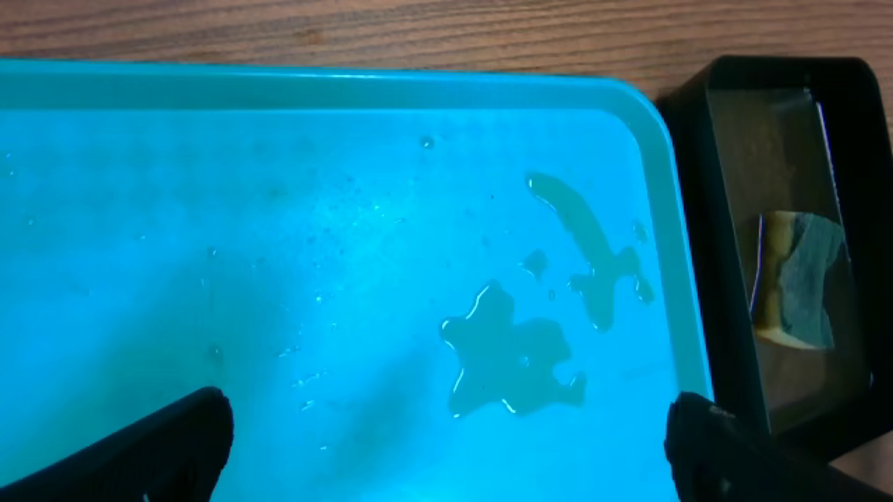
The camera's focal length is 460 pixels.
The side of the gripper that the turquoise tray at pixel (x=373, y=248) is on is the left.
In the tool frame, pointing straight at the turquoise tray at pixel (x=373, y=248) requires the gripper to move down.
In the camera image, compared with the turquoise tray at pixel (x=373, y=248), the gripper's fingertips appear lower.
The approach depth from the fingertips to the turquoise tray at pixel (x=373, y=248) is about 5.6 inches.
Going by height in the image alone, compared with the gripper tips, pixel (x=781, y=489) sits lower.
